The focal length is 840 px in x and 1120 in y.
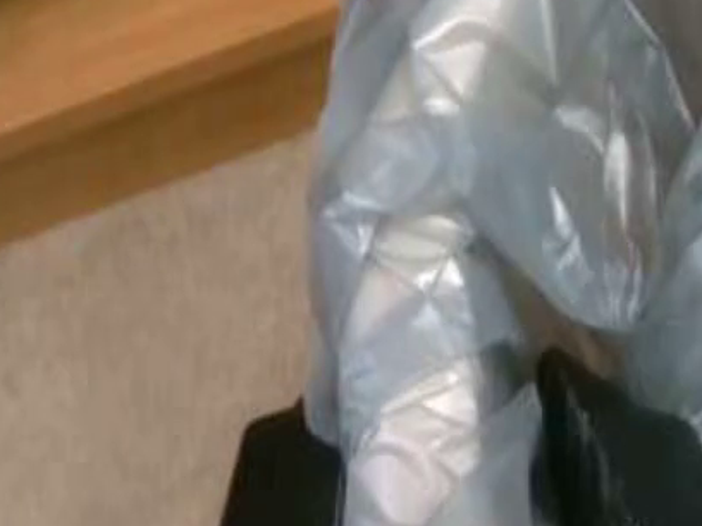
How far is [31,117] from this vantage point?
0.423 m

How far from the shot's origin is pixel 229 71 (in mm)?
426

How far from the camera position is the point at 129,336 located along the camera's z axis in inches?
17.34

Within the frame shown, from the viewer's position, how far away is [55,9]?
45.7cm

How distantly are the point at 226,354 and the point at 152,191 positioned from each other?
0.322 ft

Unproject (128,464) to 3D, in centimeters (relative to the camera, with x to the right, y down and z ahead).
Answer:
(-10.9, 7.4, 40.8)

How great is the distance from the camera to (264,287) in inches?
17.22

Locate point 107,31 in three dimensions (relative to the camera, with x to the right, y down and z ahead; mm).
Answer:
(-123, -87, 441)

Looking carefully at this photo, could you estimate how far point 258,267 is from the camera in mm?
444

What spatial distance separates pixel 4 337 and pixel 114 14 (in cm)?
14.2

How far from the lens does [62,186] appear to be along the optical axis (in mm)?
465

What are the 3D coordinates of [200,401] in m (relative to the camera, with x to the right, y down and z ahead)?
(-0.074, 0.052, 0.416)

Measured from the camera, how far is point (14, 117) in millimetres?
426

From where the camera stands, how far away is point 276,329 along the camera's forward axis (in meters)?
0.426
